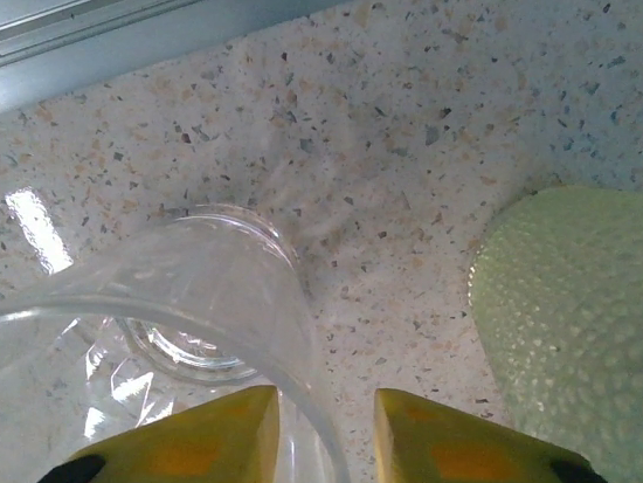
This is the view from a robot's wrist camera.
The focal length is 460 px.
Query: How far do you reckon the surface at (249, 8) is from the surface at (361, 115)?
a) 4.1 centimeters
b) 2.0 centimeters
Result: a)
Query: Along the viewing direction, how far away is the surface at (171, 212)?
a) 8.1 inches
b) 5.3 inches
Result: b)
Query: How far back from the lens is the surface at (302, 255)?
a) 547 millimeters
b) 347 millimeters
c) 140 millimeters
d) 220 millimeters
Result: c)
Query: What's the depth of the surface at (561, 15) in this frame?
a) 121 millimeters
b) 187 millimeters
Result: a)
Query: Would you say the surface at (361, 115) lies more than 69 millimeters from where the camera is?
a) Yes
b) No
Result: a)
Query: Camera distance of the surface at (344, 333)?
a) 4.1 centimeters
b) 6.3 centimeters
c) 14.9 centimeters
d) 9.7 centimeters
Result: c)
